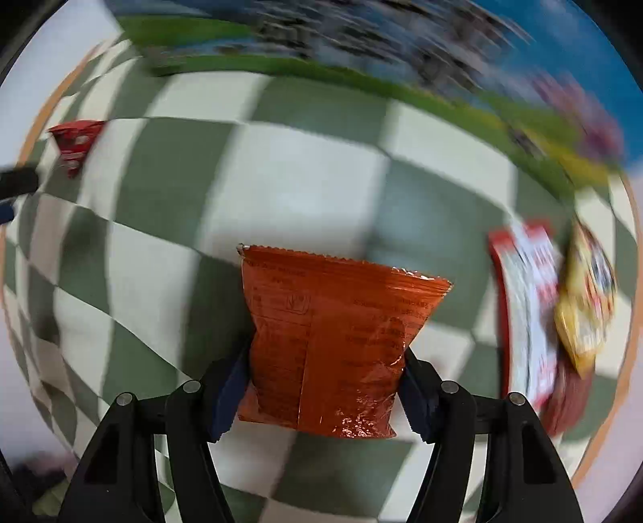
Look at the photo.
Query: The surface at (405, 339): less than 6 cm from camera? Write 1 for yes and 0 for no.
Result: 0
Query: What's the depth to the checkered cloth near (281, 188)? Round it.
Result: 12 cm.
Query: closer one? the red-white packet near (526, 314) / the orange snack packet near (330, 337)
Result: the orange snack packet
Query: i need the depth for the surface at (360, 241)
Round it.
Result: Looks like 12 cm.
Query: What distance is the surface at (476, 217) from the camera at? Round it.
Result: Somewhere near 11 cm.
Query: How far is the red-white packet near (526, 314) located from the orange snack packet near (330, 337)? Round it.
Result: About 12 cm.
